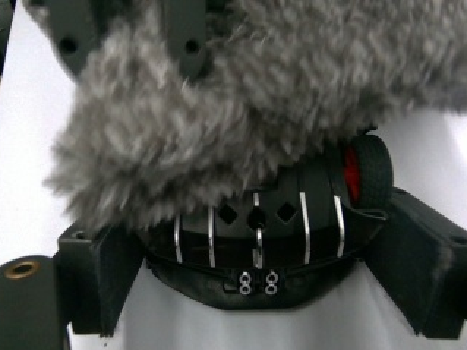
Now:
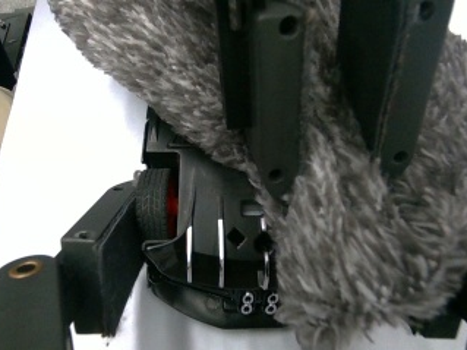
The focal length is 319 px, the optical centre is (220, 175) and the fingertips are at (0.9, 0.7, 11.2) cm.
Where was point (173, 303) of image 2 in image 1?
[171, 284]
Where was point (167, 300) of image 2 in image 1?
[166, 281]
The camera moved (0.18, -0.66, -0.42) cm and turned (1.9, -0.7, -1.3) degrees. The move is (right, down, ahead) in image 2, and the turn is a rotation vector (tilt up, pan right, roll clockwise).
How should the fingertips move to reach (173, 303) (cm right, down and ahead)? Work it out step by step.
Match in image 1: (171, 284)
Lens distortion: small
Corrected for the turn = (171, 284) rotated by (-1.9, 0.7, 1.3) degrees = (172, 295)
Disparity in y = 295 − 303 = -8 px, too small to triangulate
Depth by eye ≈ 8.6 cm
Right of the camera = (x − centre x) × depth ÷ focal length = (173 − 220) × 8.6 ÷ 319 = -1.3 cm
Down from the camera = (y − centre y) × depth ÷ focal length = (303 − 175) × 8.6 ÷ 319 = 3.5 cm
Offset = (right, down, depth) − fingertips = (-1.3, 3.5, 8.6) − (0.9, 0.7, 11.2) = (-2.2, 2.8, -2.6) cm
Would closing now pinch that exact spot? no
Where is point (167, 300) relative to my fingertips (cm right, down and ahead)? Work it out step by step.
Match in image 1: (166, 281)
Lens distortion: small
Corrected for the turn = (166, 281) rotated by (-1.9, 0.7, 1.3) degrees = (167, 291)
Disparity in y = 291 − 300 = -9 px, too small to triangulate
Depth by eye ≈ 8.7 cm
Right of the camera = (x − centre x) × depth ÷ focal length = (167 − 220) × 8.7 ÷ 319 = -1.4 cm
Down from the camera = (y − centre y) × depth ÷ focal length = (300 − 175) × 8.7 ÷ 319 = 3.4 cm
Offset = (right, down, depth) − fingertips = (-1.4, 3.4, 8.7) − (0.9, 0.7, 11.2) = (-2.3, 2.7, -2.5) cm
Would closing now pinch that exact spot? no
